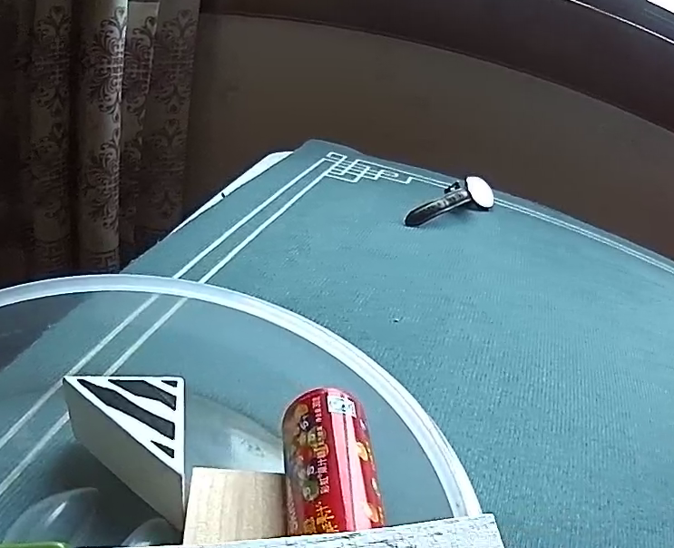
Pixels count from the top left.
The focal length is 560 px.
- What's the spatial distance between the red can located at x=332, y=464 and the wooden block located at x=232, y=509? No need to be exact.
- My estimate is 33 millimetres.
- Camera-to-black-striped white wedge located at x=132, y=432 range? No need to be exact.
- About 148 millimetres from the camera.
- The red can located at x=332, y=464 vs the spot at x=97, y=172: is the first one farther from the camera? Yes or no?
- no
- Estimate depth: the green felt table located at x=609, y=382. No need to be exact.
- Close to 278 millimetres.
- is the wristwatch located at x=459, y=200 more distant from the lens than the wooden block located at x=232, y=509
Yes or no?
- yes
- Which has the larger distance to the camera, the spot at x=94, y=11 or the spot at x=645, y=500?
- The spot at x=94, y=11 is more distant.
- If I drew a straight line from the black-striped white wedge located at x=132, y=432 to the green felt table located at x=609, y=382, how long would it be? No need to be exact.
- Best guess: 247 millimetres.
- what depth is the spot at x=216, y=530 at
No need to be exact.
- About 141 millimetres from the camera.
